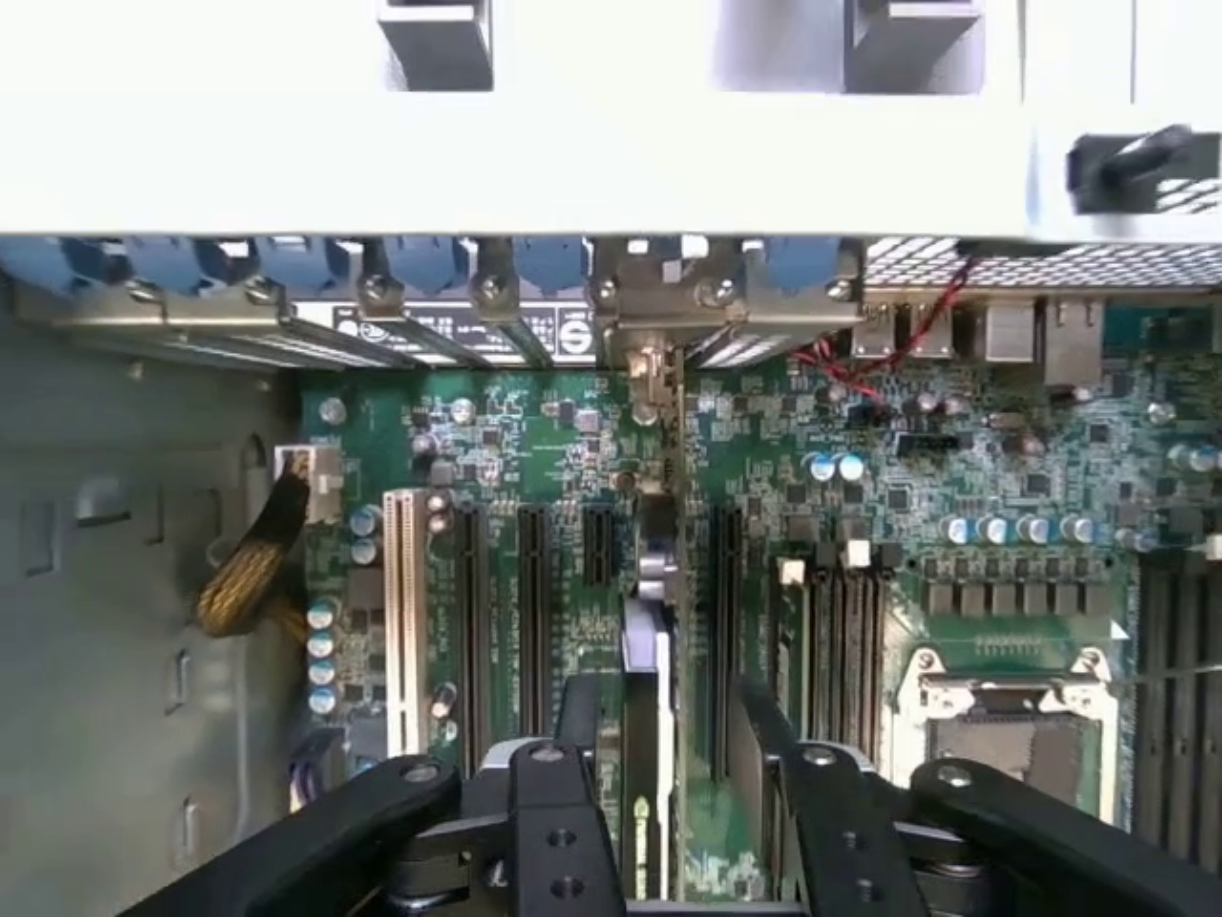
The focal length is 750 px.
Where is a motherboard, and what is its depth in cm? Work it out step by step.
Location: (913, 553)
Edge pixels: (309, 655), (1138, 585)
Span in the image = √((1138 − 309)² + (655 − 585)²) = 832 px
True span ≈ 27.3 cm
Depth = focal length × true span / span in the image = 750 × 27.3 / 832 = 24.6 cm
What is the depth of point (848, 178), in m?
0.090
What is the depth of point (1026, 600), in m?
0.241
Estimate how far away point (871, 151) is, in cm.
9.0
